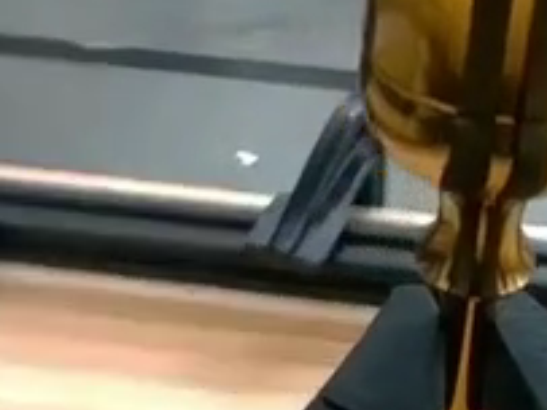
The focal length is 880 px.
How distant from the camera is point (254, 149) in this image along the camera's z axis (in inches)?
71.41

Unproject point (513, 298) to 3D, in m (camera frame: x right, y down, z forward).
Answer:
(0.027, 0.010, 0.096)

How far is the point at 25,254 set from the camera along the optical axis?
11.95 inches

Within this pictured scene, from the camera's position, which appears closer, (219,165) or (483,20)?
(483,20)

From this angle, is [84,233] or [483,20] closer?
[483,20]

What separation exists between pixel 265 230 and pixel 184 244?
28 mm

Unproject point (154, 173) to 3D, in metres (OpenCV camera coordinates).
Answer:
(-0.229, -0.062, 1.768)

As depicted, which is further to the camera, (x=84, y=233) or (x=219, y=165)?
(x=219, y=165)

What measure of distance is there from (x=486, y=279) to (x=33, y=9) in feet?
7.542

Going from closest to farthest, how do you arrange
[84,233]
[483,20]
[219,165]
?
[483,20]
[84,233]
[219,165]

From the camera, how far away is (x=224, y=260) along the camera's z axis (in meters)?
0.287

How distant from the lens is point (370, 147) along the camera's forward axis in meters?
0.302

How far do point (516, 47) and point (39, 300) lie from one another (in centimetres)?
24.3

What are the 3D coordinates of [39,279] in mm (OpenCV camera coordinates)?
(-76, 24, 300)

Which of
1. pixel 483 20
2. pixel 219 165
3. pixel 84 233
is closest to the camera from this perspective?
pixel 483 20

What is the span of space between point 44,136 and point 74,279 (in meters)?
1.628

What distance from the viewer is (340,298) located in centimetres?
28.7

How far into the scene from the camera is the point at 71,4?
227.4cm

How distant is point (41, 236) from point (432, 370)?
0.236 metres

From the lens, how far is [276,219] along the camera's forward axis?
281 millimetres

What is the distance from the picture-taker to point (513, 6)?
7.3 cm

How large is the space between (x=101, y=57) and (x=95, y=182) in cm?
183.5

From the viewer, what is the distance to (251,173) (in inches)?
69.32
